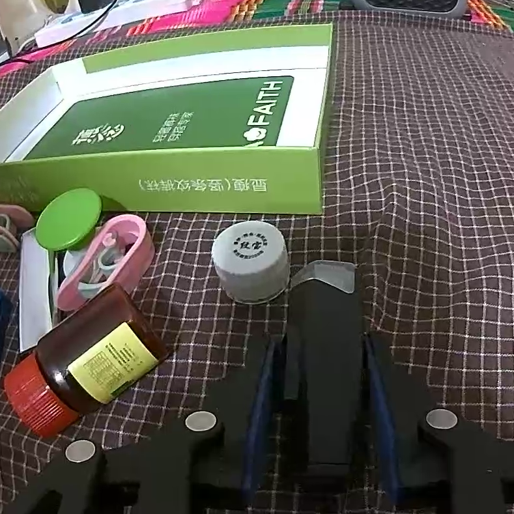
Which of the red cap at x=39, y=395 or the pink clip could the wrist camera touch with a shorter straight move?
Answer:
the red cap
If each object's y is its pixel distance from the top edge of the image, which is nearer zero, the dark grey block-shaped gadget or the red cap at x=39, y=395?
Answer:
the dark grey block-shaped gadget
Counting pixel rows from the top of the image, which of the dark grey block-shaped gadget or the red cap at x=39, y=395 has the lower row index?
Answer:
the dark grey block-shaped gadget
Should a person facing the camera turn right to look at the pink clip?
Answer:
yes
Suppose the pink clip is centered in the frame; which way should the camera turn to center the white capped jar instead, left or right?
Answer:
right
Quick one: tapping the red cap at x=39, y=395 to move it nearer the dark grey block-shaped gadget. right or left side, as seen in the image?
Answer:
left
